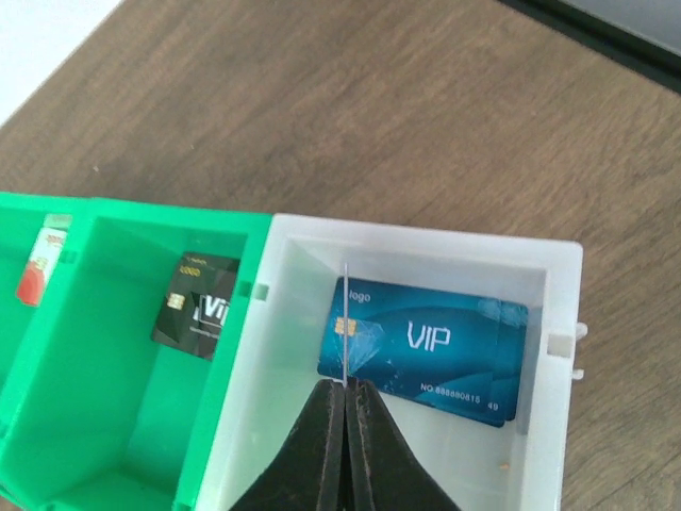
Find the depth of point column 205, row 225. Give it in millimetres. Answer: Estimated at 198 mm.
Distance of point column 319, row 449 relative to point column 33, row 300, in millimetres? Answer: Close to 310 mm.
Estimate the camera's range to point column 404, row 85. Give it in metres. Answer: I'd estimate 0.275 m.
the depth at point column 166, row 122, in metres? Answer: About 0.348 m.
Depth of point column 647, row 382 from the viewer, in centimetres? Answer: 18.3 cm or so.
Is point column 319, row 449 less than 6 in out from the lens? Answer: Yes.
